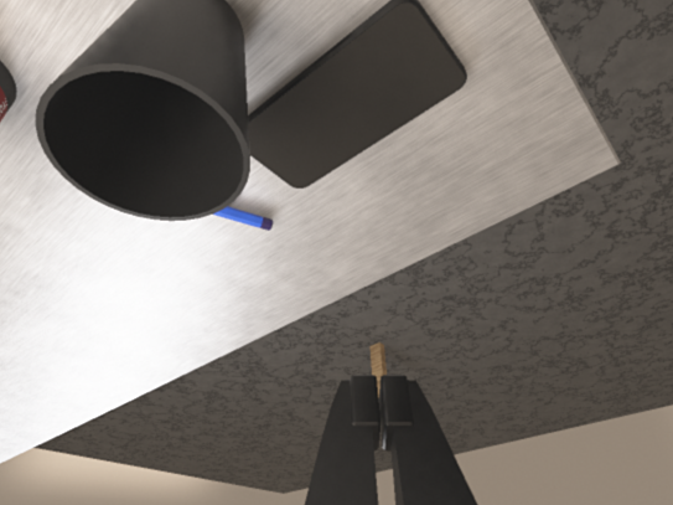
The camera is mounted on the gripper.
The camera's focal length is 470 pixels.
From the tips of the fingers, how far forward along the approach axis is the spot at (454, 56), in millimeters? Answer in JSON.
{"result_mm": 215}
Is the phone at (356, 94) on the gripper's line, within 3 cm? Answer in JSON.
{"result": true}
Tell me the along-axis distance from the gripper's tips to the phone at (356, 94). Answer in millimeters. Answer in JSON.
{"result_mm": 220}
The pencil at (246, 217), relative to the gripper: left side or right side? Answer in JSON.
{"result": "left"}
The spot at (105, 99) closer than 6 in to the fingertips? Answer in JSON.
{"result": false}
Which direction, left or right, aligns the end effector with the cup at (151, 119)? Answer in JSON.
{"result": "left"}
